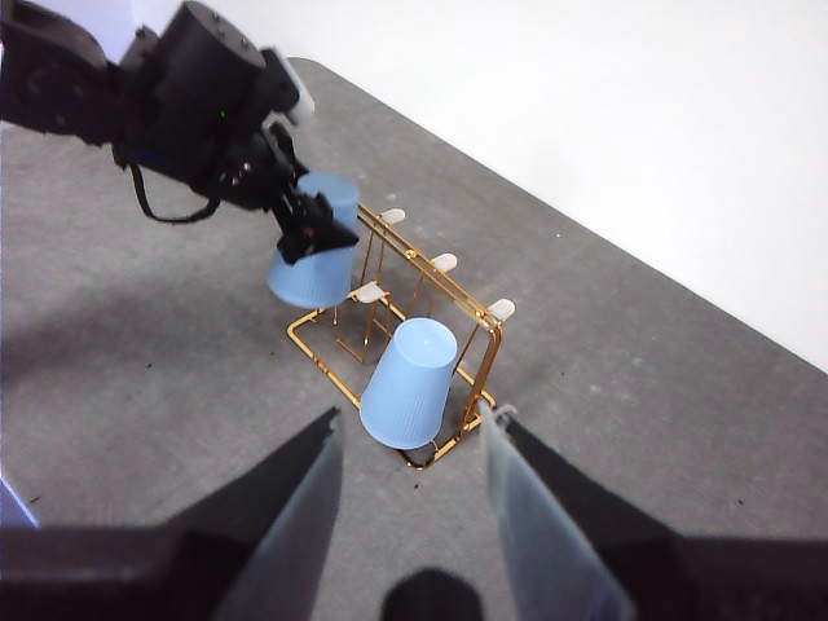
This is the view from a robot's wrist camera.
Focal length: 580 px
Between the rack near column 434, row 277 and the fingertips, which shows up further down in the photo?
the fingertips

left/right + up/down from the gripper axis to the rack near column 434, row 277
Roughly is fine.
1 cm to the right and 9 cm down

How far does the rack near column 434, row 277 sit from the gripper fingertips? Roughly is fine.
about 41 cm

